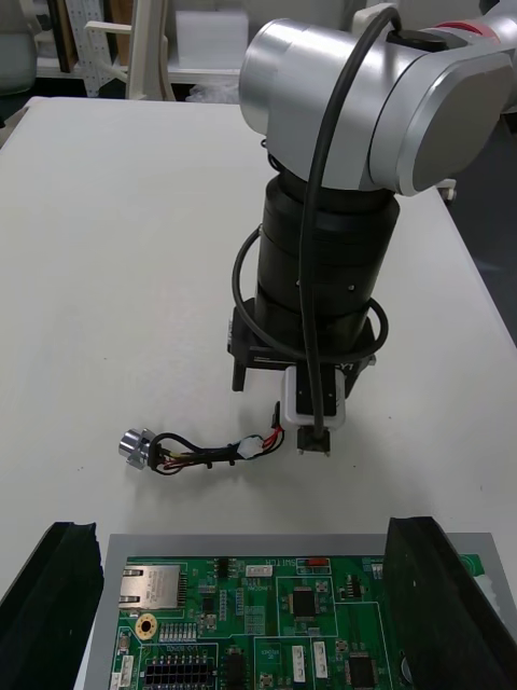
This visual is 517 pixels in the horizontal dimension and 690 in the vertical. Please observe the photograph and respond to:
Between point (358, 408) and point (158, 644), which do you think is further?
point (358, 408)

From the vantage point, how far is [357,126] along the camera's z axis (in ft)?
0.683

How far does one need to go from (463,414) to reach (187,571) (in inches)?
13.48

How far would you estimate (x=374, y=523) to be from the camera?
368 mm

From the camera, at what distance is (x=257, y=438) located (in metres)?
0.388

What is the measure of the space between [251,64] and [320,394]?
195 millimetres

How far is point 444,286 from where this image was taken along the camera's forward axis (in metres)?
0.545

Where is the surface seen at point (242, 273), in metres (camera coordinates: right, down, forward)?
(-0.015, -0.089, 0.539)

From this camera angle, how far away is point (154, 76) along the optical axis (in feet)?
3.429

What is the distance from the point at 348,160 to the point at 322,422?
0.155m

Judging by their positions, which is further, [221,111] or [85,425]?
[221,111]

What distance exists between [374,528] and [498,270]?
182.3cm

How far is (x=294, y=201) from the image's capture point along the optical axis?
0.257m

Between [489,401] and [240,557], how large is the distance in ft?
1.153

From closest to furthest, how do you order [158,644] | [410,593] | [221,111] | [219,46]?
[410,593] < [158,644] < [221,111] < [219,46]

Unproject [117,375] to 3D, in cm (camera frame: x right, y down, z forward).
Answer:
(-14.3, 3.4, 44.0)

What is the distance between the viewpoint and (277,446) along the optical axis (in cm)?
39.7

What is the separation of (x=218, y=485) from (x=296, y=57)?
330 mm

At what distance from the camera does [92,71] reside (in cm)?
227.9

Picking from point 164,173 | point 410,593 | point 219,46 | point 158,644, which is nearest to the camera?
point 410,593

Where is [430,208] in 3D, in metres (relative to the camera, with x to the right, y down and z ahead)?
(0.272, -0.209, 0.652)

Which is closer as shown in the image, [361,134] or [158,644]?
[158,644]

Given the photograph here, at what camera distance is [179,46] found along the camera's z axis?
2.274m
